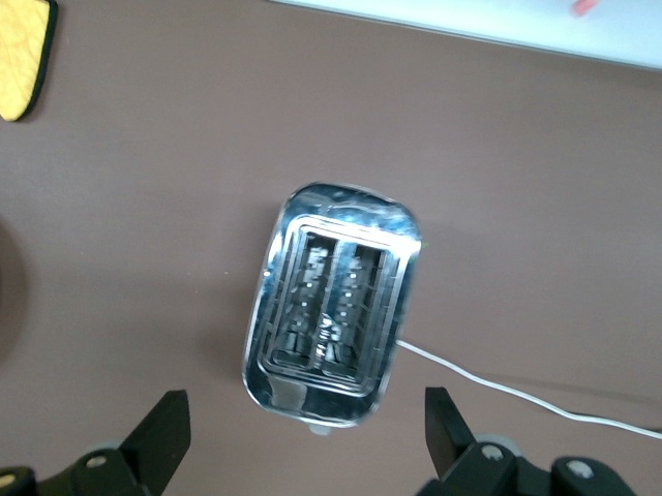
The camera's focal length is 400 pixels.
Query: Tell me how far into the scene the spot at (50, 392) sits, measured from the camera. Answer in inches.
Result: 22.2 in
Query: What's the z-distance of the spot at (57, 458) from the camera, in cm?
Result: 56.4 cm
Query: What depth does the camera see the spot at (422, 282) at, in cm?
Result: 59.2 cm
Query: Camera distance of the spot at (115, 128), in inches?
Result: 22.4 in
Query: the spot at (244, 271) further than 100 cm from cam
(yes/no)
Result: no
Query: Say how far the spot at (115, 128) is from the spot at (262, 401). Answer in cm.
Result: 43.9 cm
